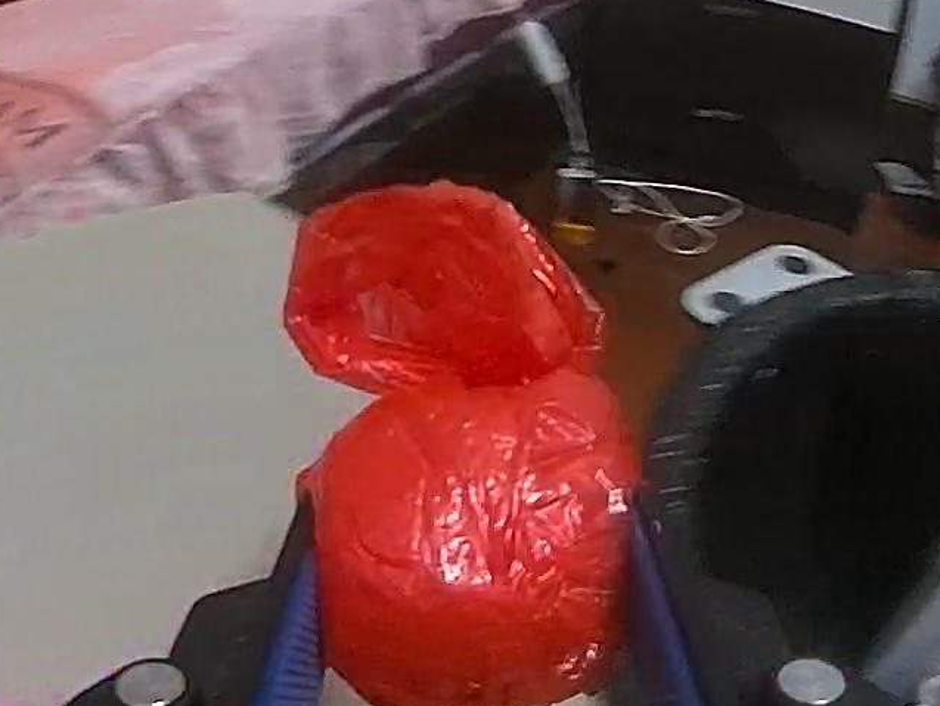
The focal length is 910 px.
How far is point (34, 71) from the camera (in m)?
0.786
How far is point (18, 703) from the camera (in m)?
0.219
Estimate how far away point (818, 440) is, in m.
0.378
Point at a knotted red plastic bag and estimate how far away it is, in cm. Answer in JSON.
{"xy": [464, 545], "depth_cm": 10.1}
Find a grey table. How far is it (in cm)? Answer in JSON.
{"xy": [65, 353], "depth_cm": 35.3}
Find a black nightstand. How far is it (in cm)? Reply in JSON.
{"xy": [759, 28], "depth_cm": 139.4}
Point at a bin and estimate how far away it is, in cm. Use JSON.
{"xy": [714, 412], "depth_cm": 30.5}
